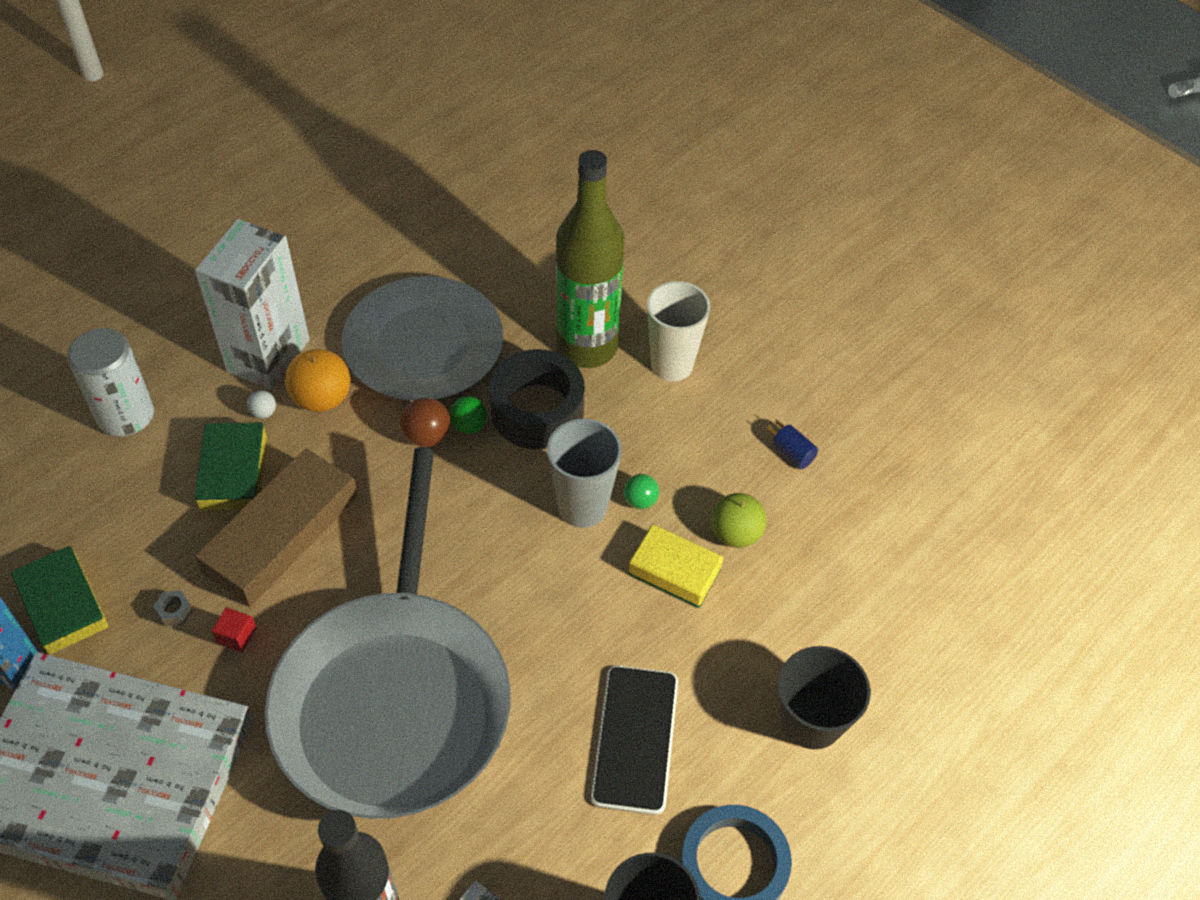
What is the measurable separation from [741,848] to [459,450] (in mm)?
548

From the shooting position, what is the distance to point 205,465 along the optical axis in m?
1.520

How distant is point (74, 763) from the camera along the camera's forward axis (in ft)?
4.310

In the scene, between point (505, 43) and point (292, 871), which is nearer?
point (292, 871)

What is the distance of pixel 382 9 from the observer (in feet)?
6.636

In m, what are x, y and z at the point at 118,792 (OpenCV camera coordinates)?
(-0.456, 0.324, 1.299)

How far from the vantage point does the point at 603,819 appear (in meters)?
1.332

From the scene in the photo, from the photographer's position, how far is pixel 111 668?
1.408 meters

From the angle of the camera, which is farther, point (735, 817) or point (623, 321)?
point (623, 321)

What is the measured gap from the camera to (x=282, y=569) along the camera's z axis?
1.471 m

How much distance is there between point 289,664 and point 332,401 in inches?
13.05

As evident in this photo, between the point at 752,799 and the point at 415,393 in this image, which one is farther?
the point at 415,393

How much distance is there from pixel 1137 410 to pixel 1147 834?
0.528m

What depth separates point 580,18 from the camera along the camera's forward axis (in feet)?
6.639

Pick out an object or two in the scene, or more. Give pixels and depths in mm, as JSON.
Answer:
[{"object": "cup", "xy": [671, 341], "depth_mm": 1568}, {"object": "phone", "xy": [635, 740], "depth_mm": 1371}]

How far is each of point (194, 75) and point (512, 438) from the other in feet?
2.563

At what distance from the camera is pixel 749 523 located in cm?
147.1

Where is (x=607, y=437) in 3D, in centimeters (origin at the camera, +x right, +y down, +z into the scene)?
(0.8, -1.3, 146.8)
